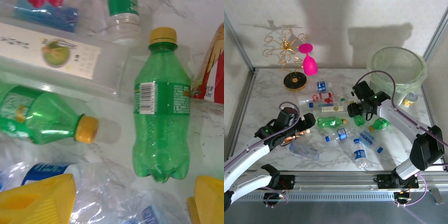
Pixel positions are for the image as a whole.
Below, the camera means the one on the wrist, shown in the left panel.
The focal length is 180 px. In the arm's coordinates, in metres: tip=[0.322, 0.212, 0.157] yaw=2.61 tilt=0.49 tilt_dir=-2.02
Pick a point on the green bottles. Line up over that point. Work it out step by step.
Green bottles: pixel (161, 126)
Going straight down, the gripper lands at: (139, 153)
Error right in the image: about 0.022 m
Error up in the image: about 0.029 m
Image right, in the arm's axes = (cos(yaw), sin(yaw)) = (cos(2.61), sin(2.61)) = (-0.862, 0.507)
Image up, in the arm's axes = (-sin(yaw), cos(yaw)) = (-0.507, -0.862)
Move = error right * image right + error up * image up = 0.022 * (-0.862, 0.507) + 0.029 * (-0.507, -0.862) = (-0.034, -0.014) m
Goal = tip + move = (0.322, 0.212) + (-0.034, -0.014) = (0.288, 0.198) m
Distance to move = sqrt((-0.034)^2 + (-0.014)^2) = 0.037 m
Lined up to begin with (within 0.02 m)? 0.037 >= 0.02, so no
